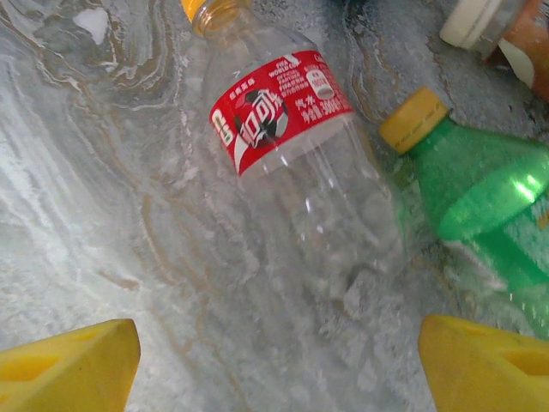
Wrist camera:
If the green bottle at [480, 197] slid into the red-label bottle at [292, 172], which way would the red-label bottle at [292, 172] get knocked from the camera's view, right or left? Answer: Left
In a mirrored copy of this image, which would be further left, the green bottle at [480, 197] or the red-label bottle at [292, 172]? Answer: The green bottle
